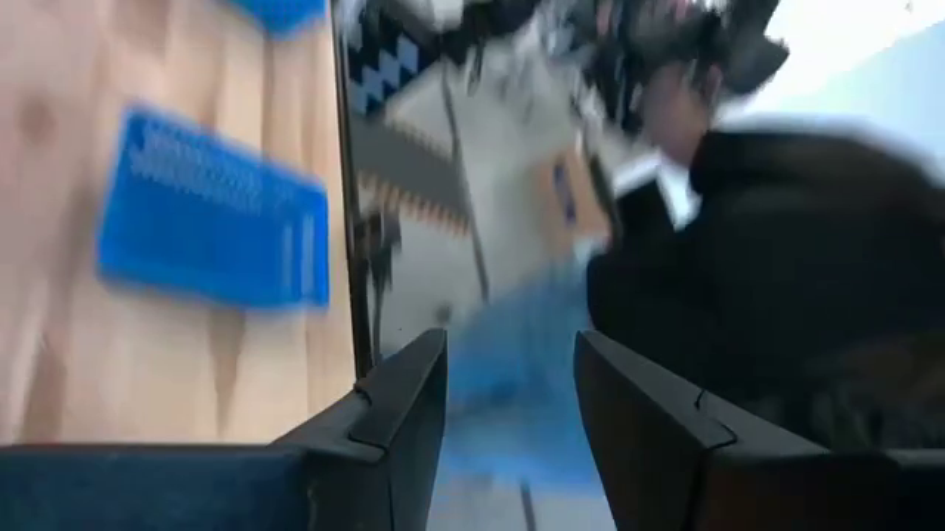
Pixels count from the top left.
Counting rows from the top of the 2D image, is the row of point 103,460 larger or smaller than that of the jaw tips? larger
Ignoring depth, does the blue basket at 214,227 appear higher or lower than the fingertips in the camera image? higher
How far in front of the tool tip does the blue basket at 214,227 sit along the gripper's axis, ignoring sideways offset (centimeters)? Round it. about 27 cm
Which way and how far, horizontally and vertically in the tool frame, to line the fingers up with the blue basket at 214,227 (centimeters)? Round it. left by 22 cm and down by 4 cm
